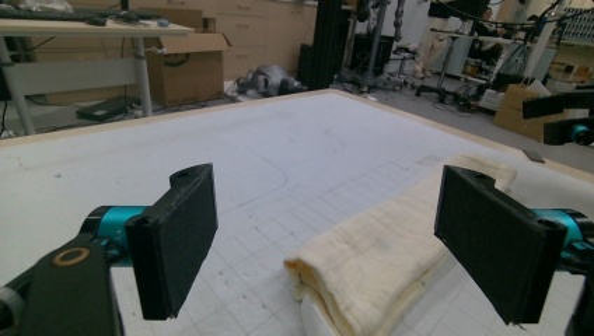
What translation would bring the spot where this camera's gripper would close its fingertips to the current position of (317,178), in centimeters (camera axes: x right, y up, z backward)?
(1.2, -0.4, -22.2)

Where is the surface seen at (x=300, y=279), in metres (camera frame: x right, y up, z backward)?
(0.002, -0.070, -0.190)

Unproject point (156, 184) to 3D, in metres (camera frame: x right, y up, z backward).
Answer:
(-0.136, -0.015, -0.293)

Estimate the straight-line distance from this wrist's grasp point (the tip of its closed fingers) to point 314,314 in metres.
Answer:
0.10

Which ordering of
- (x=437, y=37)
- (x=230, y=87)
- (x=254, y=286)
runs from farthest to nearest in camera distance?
(x=437, y=37), (x=230, y=87), (x=254, y=286)

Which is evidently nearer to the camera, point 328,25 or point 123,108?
point 328,25

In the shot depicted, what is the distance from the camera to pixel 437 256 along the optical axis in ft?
0.72

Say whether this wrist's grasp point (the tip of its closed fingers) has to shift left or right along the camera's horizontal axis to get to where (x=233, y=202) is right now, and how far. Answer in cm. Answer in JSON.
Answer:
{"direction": "left", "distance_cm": 6.9}

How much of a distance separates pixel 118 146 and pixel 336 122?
0.32 m

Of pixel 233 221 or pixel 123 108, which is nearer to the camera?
pixel 233 221

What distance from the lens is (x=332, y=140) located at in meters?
0.43

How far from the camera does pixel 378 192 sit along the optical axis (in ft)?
1.06

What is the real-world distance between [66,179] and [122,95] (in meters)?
2.25

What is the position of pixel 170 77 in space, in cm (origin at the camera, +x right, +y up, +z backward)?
(-93.3, 66.4, -222.4)

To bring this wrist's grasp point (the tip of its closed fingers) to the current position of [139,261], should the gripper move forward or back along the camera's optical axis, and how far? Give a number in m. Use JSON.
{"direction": "back", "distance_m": 0.048}

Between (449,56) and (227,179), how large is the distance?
3778 millimetres

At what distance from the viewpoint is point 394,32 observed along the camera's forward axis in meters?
3.76

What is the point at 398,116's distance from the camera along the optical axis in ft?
1.87

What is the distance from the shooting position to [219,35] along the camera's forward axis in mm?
2302

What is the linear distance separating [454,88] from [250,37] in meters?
2.38

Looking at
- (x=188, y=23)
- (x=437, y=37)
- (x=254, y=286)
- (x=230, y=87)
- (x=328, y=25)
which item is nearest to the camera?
(x=254, y=286)

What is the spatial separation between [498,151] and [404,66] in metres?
3.87

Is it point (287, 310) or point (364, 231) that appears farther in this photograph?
point (364, 231)

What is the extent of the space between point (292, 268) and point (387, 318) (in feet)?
0.22

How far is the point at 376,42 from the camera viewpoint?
3.54 m

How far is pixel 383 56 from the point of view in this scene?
3.77m

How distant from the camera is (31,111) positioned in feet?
6.65
